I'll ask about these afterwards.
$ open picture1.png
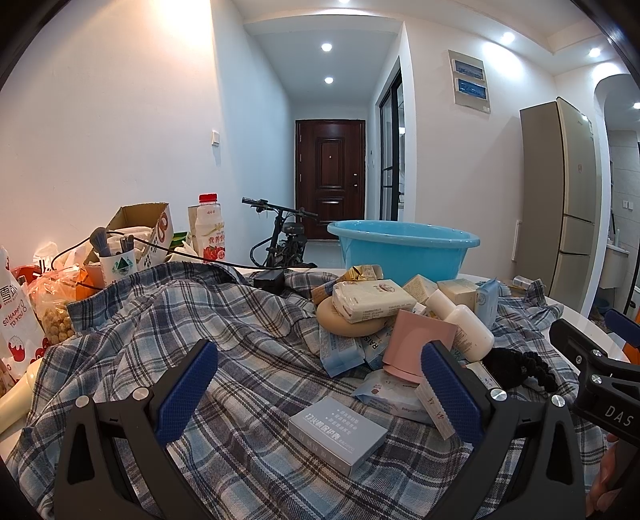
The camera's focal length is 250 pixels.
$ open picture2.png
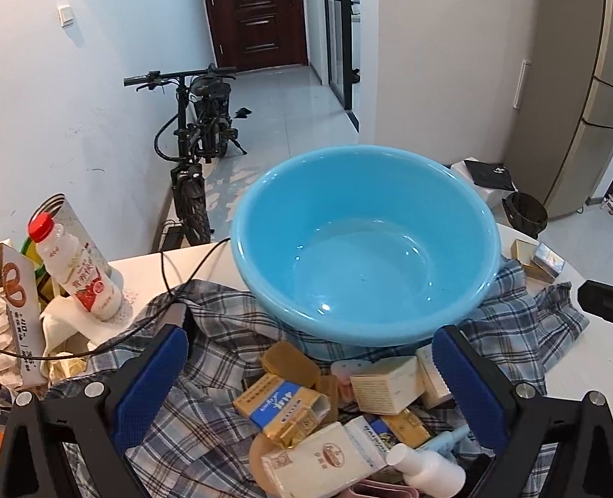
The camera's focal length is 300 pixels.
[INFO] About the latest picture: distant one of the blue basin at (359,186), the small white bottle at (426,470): The blue basin.
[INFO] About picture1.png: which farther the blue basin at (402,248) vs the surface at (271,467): The blue basin at (402,248).
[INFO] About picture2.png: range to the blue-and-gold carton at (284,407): 0.225 metres.
